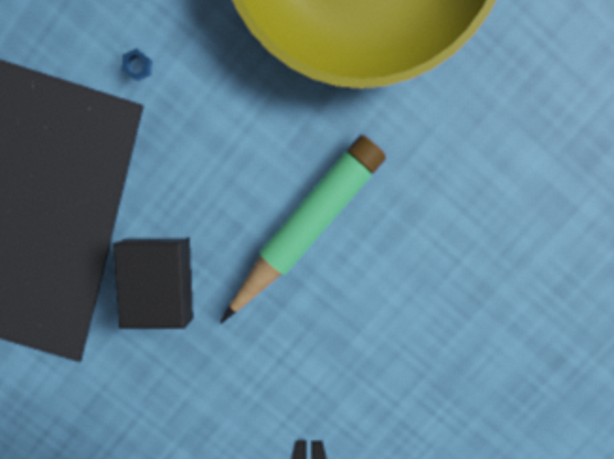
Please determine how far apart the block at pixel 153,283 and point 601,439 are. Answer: Approx. 19.5 centimeters.
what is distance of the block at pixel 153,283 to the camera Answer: Approx. 22.3 centimeters.
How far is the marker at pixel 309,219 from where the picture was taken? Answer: Approx. 22.5 centimeters.
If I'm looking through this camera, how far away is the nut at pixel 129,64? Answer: Approx. 23.3 centimeters.
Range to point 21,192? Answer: Approx. 23.8 centimeters.
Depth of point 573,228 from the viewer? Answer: Approx. 23.8 centimeters.
